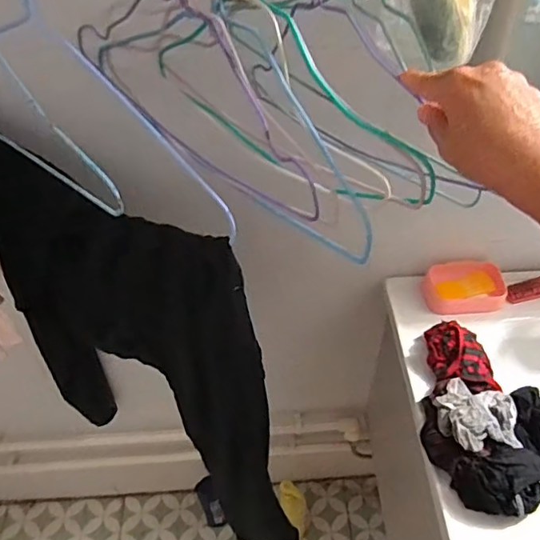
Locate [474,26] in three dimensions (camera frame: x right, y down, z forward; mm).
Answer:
(174, -199, 481)

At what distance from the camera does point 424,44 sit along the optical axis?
501 millimetres

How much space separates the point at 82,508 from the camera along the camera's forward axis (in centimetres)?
140.1

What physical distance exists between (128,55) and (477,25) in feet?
1.26

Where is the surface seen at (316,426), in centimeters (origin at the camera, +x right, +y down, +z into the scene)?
(10.8, 36.1, 119.3)

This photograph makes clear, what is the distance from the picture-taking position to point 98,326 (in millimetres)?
739

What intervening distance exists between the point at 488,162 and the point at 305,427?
3.107 ft

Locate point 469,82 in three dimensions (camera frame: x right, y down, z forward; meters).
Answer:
(0.129, -0.116, 0.362)

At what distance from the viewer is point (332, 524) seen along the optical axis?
133.9 cm

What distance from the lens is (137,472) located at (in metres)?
1.44

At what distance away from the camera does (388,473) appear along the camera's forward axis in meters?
1.05

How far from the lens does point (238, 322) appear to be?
1.942ft

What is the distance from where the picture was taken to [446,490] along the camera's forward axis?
638 mm

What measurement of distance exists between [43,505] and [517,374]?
123.6 cm

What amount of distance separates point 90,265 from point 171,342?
0.13 meters

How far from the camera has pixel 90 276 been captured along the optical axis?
2.270 feet
